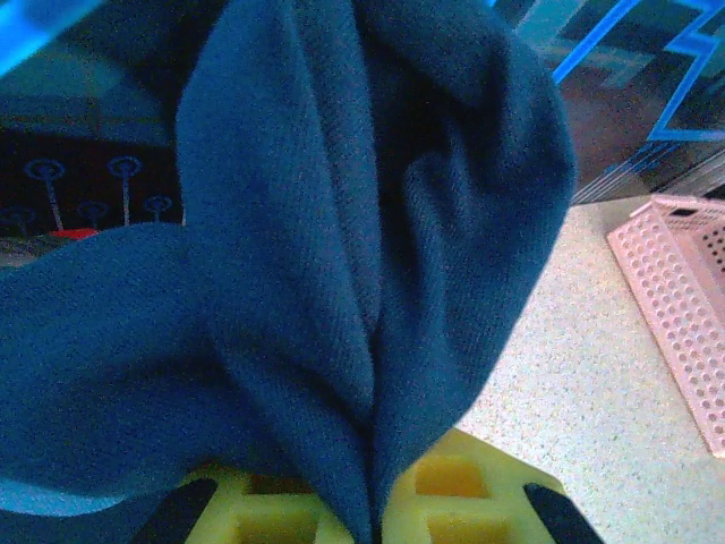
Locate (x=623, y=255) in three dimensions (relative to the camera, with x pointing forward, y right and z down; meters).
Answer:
(0.616, 0.368, -0.022)

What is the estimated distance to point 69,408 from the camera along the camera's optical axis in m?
0.069

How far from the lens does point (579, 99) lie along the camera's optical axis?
0.367 m

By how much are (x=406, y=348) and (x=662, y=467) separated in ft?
1.871

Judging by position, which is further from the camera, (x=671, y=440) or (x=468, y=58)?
(x=671, y=440)

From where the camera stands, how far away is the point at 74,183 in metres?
0.237

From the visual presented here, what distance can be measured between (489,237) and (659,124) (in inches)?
21.29

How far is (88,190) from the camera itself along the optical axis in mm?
246

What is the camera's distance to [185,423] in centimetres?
6.8

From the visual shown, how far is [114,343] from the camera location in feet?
0.227

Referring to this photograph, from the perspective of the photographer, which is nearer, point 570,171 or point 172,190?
point 570,171

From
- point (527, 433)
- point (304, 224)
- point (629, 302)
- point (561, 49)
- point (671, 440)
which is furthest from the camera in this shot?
point (629, 302)

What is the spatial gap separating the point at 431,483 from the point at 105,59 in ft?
0.673

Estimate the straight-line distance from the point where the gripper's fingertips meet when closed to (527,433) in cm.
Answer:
39.1

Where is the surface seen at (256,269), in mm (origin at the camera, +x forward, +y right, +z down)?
(62, -15, 0)

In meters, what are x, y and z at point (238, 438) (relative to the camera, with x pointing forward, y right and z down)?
(0.066, -0.019, 0.025)

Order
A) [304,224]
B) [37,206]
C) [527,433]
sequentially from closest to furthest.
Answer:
[304,224] < [37,206] < [527,433]

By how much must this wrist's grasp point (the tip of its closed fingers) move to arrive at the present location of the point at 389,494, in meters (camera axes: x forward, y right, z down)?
(-0.035, 0.002, -0.005)

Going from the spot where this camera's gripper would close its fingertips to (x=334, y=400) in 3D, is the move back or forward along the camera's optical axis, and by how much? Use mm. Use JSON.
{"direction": "back", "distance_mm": 31}

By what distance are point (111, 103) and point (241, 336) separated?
19.1 cm

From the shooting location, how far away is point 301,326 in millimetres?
61

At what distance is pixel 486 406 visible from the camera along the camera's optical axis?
0.423 meters

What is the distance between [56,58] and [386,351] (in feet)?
0.638

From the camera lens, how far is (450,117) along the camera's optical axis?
0.251 feet

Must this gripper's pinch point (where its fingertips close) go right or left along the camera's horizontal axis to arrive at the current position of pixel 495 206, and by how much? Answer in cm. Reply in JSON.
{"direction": "right", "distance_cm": 2.1}

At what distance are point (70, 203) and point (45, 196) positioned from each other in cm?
1.3

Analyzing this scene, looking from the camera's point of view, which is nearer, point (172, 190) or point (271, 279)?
point (271, 279)
